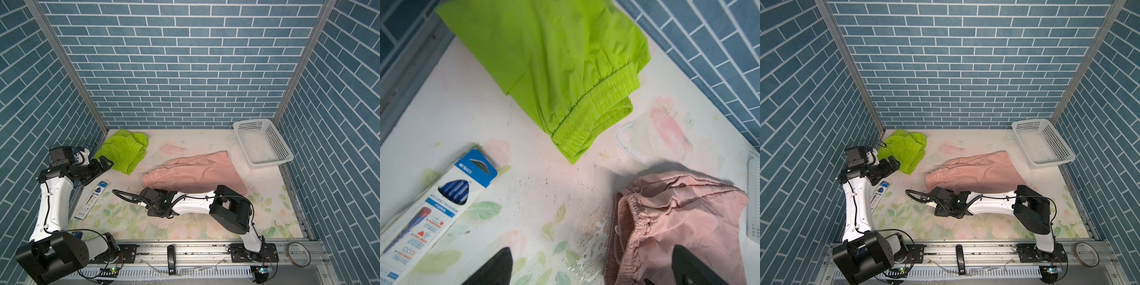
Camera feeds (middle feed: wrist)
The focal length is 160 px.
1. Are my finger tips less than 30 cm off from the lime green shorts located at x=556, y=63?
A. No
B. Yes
B.
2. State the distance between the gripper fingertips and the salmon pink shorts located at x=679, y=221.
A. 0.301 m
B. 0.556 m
A.
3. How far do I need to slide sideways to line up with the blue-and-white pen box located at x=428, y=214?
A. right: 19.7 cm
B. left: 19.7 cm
B.
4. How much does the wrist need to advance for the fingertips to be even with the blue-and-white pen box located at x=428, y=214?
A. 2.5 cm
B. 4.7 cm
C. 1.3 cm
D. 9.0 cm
D.
